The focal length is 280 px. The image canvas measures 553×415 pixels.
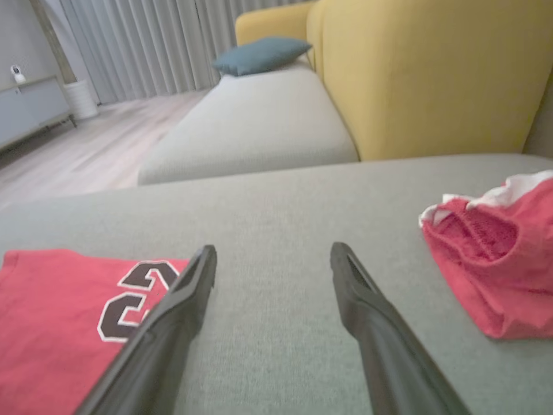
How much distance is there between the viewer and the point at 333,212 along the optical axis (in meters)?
0.350

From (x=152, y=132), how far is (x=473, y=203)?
7.849 ft

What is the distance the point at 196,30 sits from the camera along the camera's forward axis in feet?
11.019

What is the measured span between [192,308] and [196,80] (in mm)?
4017

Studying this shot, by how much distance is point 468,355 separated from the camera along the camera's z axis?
195 millimetres

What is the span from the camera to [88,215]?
0.442 m

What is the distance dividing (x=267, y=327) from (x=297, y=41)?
1.813 m

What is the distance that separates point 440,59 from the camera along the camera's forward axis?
0.495 metres

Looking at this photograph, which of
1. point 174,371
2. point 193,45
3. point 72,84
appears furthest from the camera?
point 193,45

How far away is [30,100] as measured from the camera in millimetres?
2344

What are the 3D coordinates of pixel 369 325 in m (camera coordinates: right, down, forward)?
(0.025, 0.031, 0.074)

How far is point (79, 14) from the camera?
3279 millimetres

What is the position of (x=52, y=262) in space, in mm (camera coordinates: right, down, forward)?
(-218, 53, 263)

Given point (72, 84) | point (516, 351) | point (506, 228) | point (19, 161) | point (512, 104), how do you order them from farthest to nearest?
point (72, 84), point (19, 161), point (512, 104), point (506, 228), point (516, 351)

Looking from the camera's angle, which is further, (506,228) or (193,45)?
(193,45)

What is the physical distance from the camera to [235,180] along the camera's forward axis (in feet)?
1.574

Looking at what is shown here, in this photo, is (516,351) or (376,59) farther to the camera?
(376,59)

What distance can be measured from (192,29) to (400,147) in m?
3.583

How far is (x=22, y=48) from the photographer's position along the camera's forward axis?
2656 mm

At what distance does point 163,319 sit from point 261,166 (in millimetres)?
606

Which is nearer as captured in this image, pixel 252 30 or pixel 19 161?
pixel 19 161

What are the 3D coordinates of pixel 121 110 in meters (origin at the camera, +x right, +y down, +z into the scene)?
(-1.737, -1.079, 3.203)

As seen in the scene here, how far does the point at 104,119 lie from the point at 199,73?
4.170ft
